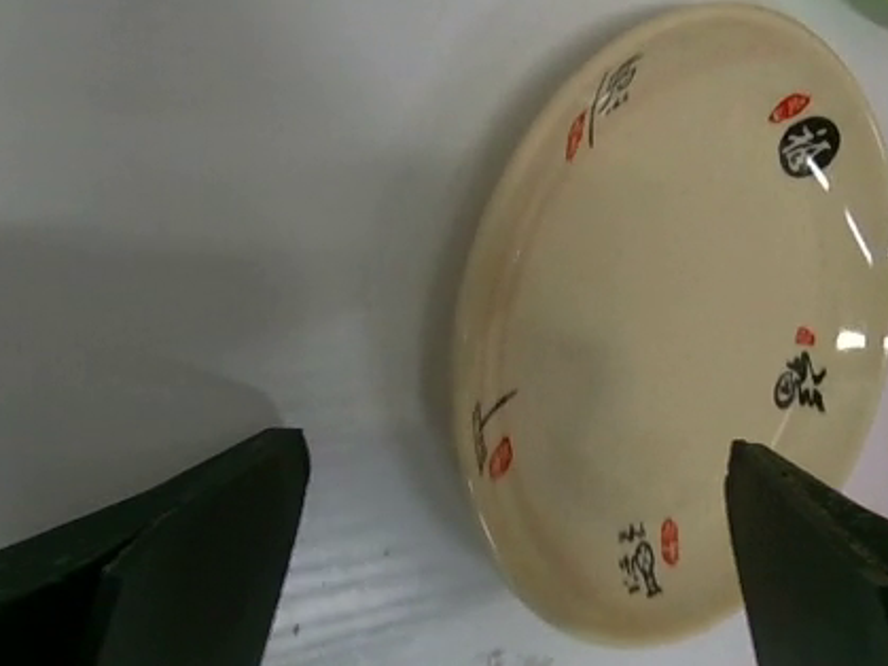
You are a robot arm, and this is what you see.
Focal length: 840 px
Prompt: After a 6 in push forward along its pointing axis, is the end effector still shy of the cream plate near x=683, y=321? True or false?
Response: false

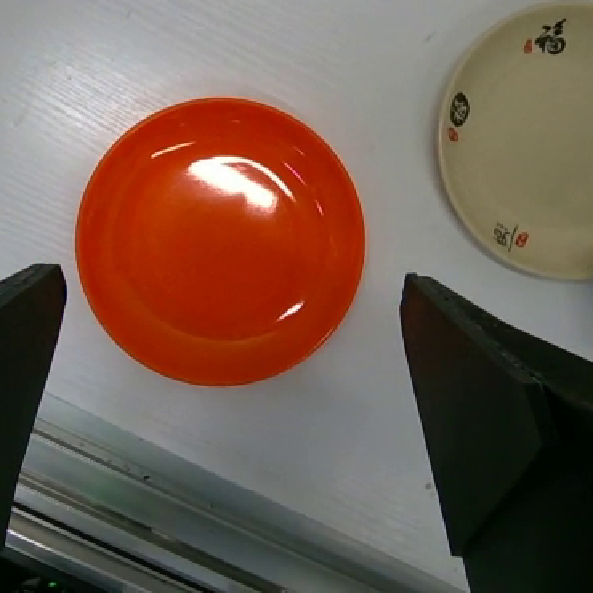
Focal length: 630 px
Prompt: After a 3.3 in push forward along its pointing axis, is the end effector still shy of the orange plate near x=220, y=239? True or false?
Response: true

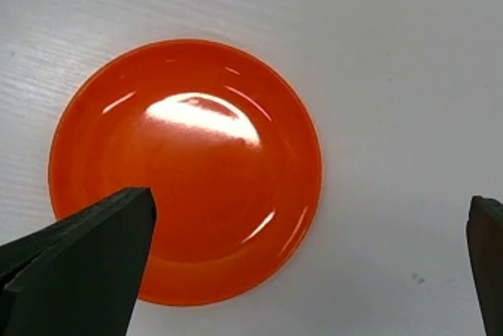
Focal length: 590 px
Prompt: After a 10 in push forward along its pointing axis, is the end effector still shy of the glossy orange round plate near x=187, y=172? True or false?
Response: false

